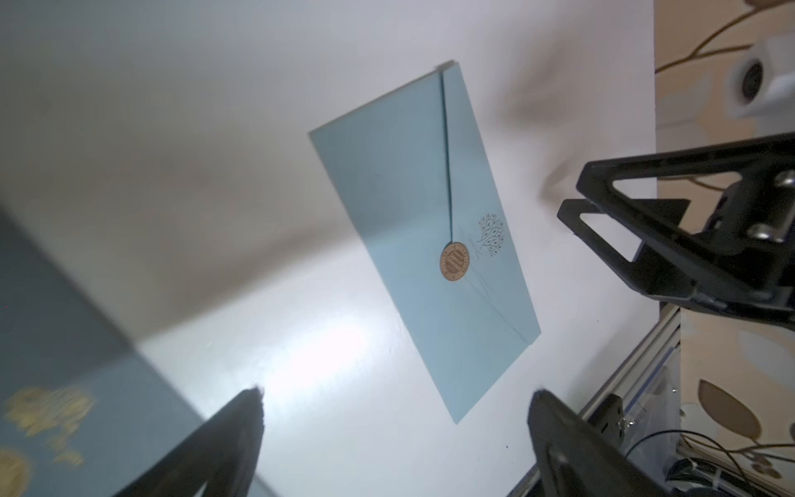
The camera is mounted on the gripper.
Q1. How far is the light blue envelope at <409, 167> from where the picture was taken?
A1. 17.3 centimetres

